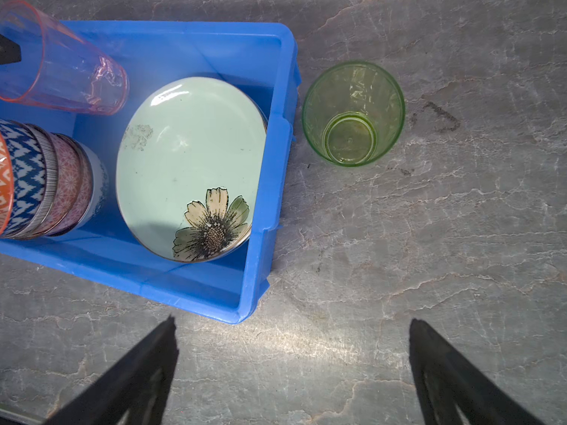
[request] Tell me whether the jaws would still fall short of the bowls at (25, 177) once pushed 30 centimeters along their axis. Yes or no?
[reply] No.
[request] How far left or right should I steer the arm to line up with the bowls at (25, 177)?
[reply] 24.3 centimeters left.
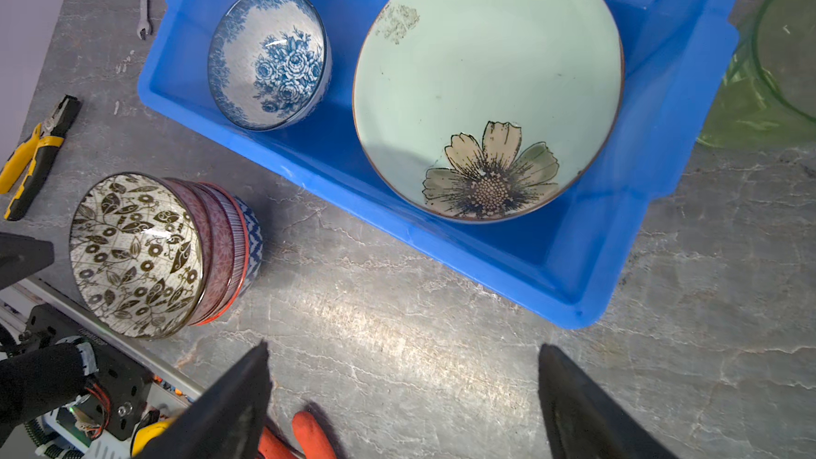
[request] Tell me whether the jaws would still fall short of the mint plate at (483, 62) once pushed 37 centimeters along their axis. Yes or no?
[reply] No.
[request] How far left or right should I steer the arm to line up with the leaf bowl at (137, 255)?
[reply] 23.3 centimeters left.
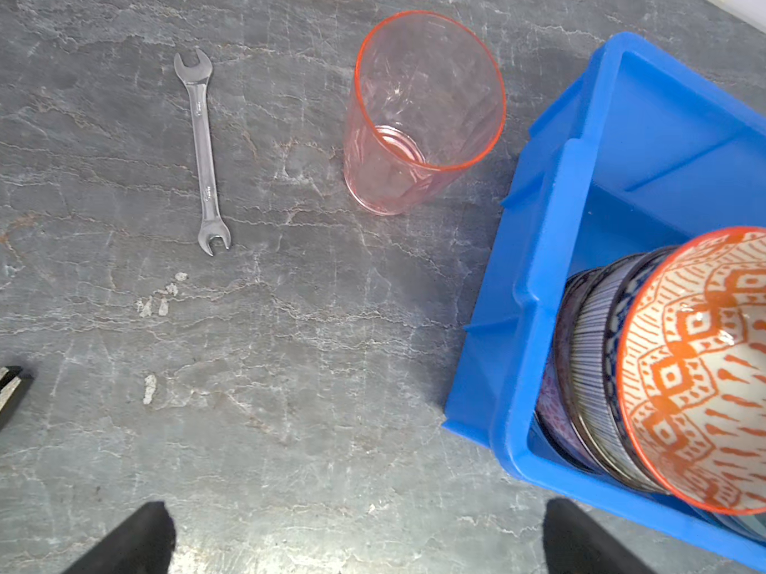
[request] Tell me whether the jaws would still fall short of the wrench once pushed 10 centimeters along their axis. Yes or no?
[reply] Yes.
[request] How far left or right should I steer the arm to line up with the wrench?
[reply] 9.5 centimeters left.
